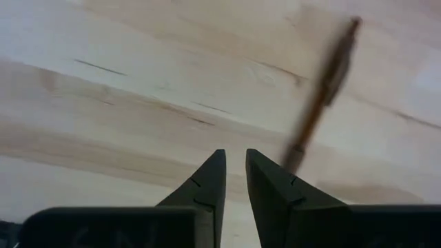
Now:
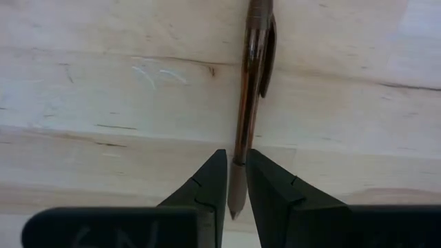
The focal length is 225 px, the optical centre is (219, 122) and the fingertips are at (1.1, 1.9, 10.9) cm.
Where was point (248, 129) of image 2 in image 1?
[311, 127]
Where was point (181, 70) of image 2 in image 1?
[278, 77]
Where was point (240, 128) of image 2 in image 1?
[305, 125]
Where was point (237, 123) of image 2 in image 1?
[302, 122]
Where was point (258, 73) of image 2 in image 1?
[331, 90]
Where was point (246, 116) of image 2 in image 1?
[312, 118]
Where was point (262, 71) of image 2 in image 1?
[335, 89]
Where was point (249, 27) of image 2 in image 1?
[337, 59]
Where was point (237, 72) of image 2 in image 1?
[314, 87]
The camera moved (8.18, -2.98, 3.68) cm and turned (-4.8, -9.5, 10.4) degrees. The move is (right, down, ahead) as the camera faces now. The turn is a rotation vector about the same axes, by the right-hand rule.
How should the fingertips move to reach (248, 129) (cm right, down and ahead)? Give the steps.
Same point in image 1: (311, 127)
Lens distortion: small
With the camera's turn undone = (311, 127) rotated by (4.8, 9.5, -10.4) degrees = (356, 86)
Disparity in x = 356 - 248 = 108 px
Pixels from centre = 356 - 219 = 137 px
Depth = (focal length * move right - pixels from centre * move ahead) / disparity = (225 * 8.18 - 137 * 3.68) / 108 = (1840.5 - 504.16) / 108 = 1336.34 / 108 = 12.4 cm
Right of the camera = (x - centre x) * depth / focal length = (248 - 219) * 12.4 / 225 = 1.6 cm
Down from the camera = (y - centre y) * depth / focal length = (129 - 122) * 12.4 / 225 = 0.4 cm
Offset = (right, down, depth) - fingertips = (1.6, 0.4, 12.4) - (1.1, 1.9, 10.9) = (0.5, -1.5, 1.5) cm
Would closing now pinch that exact spot? no
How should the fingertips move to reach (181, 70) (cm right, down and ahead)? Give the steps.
Same point in image 1: (278, 77)
Lens distortion: small
With the camera's turn undone = (278, 77) rotated by (4.8, 9.5, -10.4) degrees = (310, 39)
Disparity in x = 310 - 181 = 129 px
Pixels from centre = 310 - 219 = 91 px
Depth = (focal length * move right - pixels from centre * move ahead) / disparity = (225 * 8.18 - 91 * 3.68) / 129 = (1840.5 - 334.88) / 129 = 1505.62 / 129 = 11.7 cm
Right of the camera = (x - centre x) * depth / focal length = (181 - 219) * 11.7 / 225 = -2.0 cm
Down from the camera = (y - centre y) * depth / focal length = (70 - 122) * 11.7 / 225 = -2.7 cm
Offset = (right, down, depth) - fingertips = (-2.0, -2.7, 11.7) - (1.1, 1.9, 10.9) = (-3.1, -4.6, 0.8) cm
Would closing now pinch that exact spot? no
